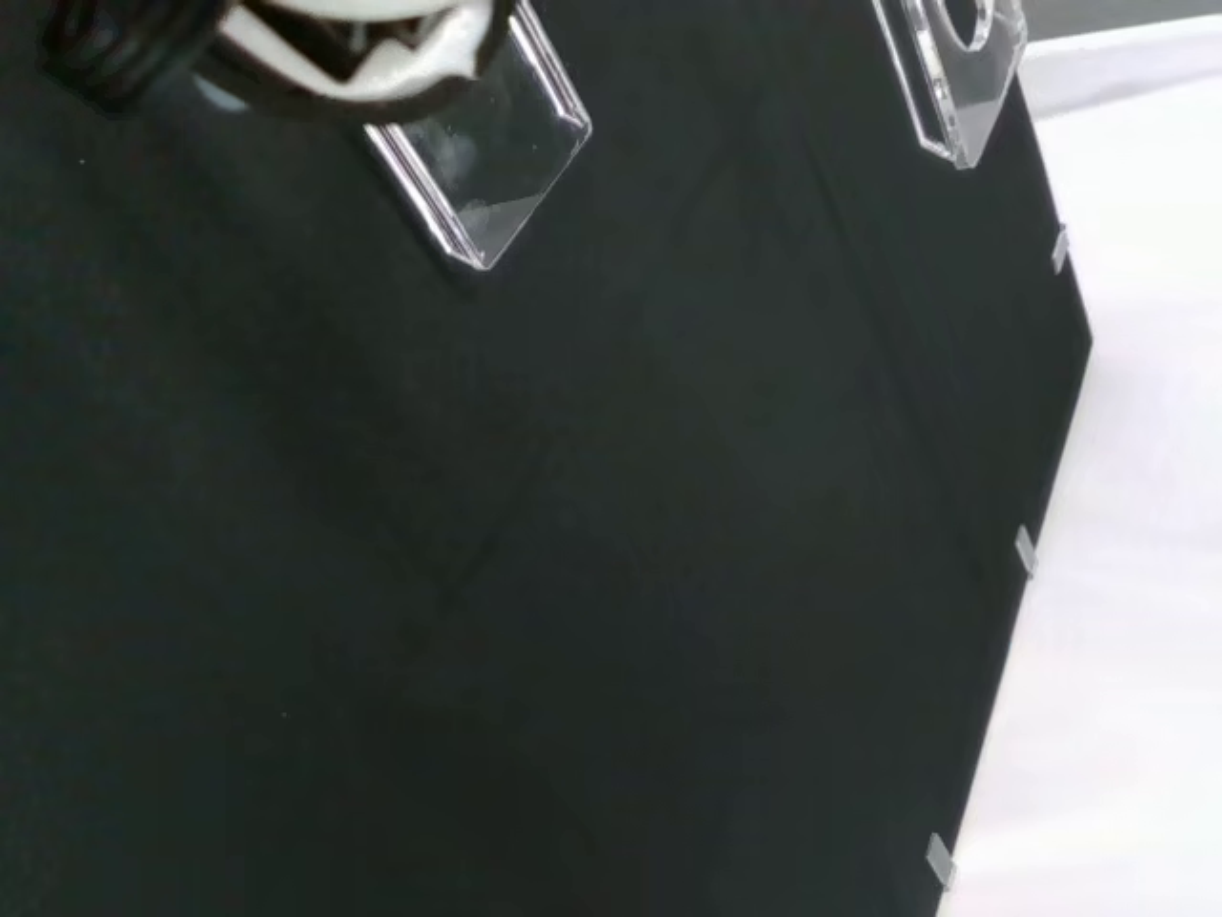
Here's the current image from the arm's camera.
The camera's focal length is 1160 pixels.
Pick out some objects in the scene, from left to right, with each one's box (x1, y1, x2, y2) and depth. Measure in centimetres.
clear acrylic holder: [367, 0, 592, 271], 43.0 cm
clear acrylic holder: [873, 0, 1027, 170], 32.2 cm

